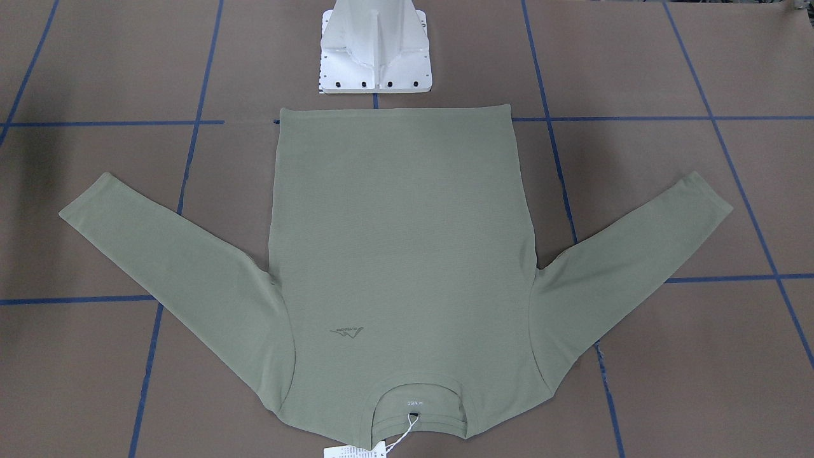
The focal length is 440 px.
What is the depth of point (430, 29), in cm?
111.3
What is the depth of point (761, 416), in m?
0.771
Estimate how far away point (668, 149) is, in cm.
101.0
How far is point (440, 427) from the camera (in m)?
0.733
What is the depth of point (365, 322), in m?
0.807
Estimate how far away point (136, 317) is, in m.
0.791
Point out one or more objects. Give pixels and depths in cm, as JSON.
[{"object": "olive green long-sleeve shirt", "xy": [402, 256], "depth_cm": 86.0}, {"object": "white paper price tag", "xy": [379, 450], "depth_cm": 71.5}]
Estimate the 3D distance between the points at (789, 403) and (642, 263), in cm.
33.5
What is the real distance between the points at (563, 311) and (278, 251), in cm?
55.7
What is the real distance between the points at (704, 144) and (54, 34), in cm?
157.1
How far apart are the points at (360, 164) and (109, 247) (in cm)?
51.0
